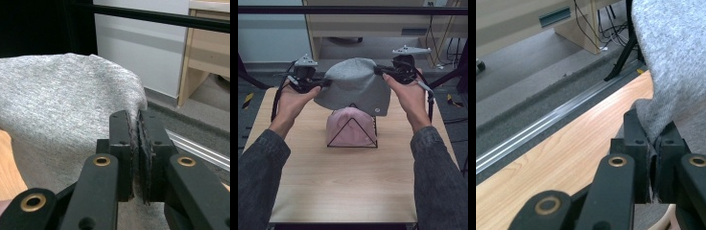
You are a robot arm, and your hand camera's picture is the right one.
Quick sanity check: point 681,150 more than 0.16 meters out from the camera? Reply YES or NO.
NO
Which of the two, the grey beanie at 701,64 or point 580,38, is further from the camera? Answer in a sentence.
Measured from the camera, the farther of the grey beanie at 701,64 and point 580,38 is point 580,38.
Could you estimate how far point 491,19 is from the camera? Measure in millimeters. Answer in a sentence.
The estimated depth of point 491,19 from the camera is 1146 millimeters.
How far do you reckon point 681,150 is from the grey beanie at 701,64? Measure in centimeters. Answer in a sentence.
Point 681,150 and the grey beanie at 701,64 are 3.7 centimeters apart.
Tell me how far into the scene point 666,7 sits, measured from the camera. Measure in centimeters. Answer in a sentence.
The range from the camera to point 666,7 is 8.7 centimeters.
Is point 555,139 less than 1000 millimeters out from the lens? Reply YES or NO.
YES
